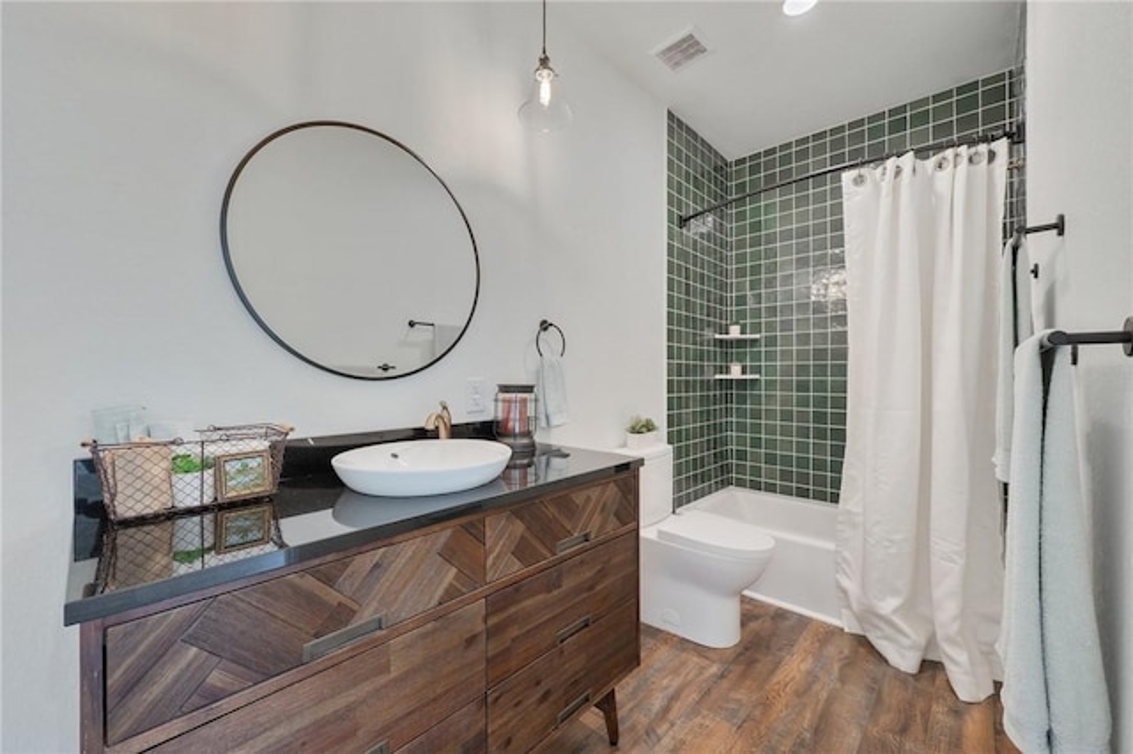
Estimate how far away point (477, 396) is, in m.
1.627
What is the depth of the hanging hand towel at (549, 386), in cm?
181.1
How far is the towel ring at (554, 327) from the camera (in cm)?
186.7
